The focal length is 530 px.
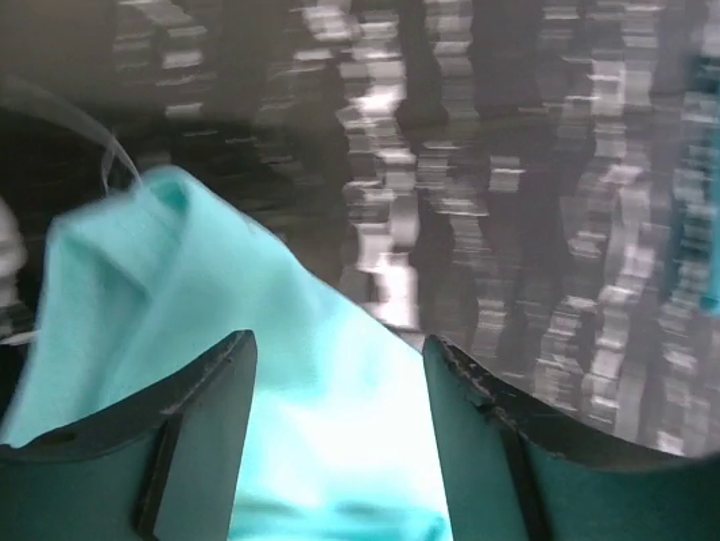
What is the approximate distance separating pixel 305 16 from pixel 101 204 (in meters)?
0.087

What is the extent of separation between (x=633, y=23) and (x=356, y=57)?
21.2cm

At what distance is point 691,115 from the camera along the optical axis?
1.239 feet

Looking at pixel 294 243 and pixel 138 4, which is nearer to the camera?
pixel 138 4

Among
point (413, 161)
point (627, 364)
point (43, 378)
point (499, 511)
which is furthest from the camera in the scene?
point (627, 364)

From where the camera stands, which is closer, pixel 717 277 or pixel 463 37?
pixel 463 37

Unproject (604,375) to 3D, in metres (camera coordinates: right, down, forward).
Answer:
(0.156, 0.067, 0.338)

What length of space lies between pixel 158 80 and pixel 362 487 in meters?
0.157

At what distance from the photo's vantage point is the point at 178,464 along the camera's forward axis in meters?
0.084

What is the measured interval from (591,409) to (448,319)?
6.32 inches

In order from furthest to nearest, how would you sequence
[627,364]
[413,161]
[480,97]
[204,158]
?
1. [627,364]
2. [480,97]
3. [413,161]
4. [204,158]

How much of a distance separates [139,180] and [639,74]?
304 millimetres

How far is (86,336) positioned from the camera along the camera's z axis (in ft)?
0.432

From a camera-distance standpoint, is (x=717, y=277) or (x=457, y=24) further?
(x=717, y=277)

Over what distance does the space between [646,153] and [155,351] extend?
0.322 meters

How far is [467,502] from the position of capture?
105 mm

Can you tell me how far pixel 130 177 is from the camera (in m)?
0.138

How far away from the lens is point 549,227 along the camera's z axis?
0.274 meters

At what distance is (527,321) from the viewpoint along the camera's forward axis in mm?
272

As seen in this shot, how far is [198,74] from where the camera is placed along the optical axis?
0.147 metres

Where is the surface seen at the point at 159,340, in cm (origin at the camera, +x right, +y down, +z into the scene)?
(-5.4, 1.9, 14.1)

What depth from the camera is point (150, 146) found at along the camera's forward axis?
14.1 cm

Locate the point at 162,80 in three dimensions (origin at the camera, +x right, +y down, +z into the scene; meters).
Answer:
(-0.054, -0.052, 0.141)
